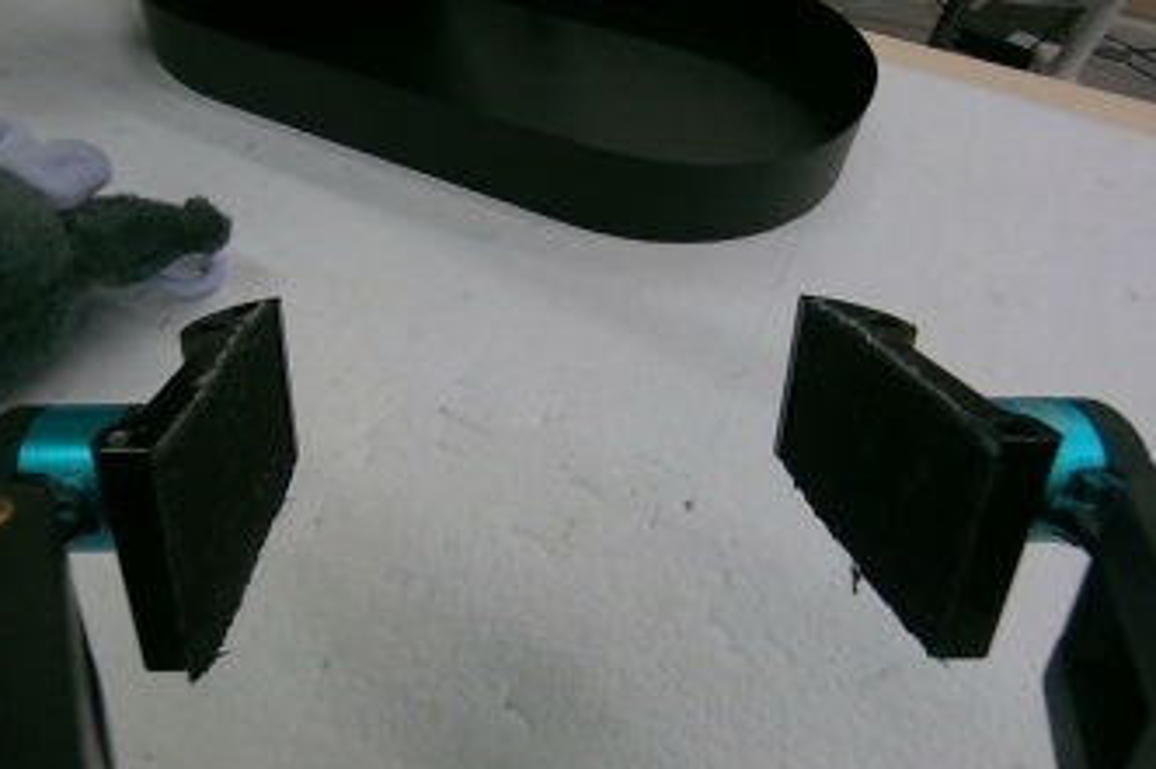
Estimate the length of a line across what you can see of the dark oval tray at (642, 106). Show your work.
Physical span ≈ 22.7 cm
Edges: (238, 106), (865, 106)
Span in the image = 865 - 238 = 627 px
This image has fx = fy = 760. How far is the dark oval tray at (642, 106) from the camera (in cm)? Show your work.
Distance from the camera = focal length · physical span / span in the image = 760 · 22.7 / 627 = 27.5 cm
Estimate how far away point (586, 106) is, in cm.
29.1
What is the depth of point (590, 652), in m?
0.156
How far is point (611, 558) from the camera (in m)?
0.170
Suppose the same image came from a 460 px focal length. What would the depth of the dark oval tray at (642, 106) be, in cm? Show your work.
Distance from the camera = focal length · physical span / span in the image = 460 · 22.7 / 627 = 16.7 cm
